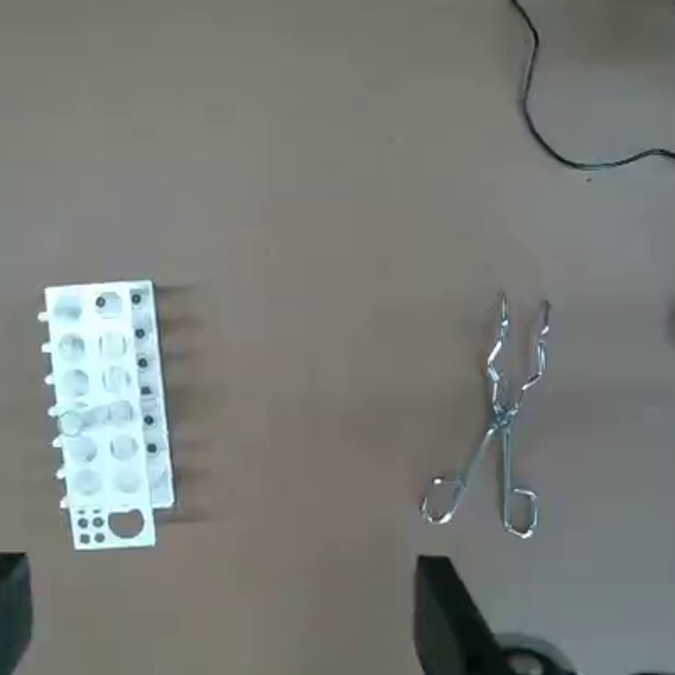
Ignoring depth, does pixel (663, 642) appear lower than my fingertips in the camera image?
Yes.
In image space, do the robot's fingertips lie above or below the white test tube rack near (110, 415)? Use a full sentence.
The robot's fingertips appear below the white test tube rack near (110, 415) in the image.
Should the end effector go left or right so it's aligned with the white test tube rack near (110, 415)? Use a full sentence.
To grasp the white test tube rack near (110, 415), the jaws have to slide left.
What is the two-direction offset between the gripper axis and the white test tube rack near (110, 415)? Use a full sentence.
It's 123 mm to the left and 50 mm down in the gripper's frame.
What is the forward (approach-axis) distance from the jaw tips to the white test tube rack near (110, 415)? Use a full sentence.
In the gripper's forward direction, the gap from the tips to the white test tube rack near (110, 415) measures 377 mm.
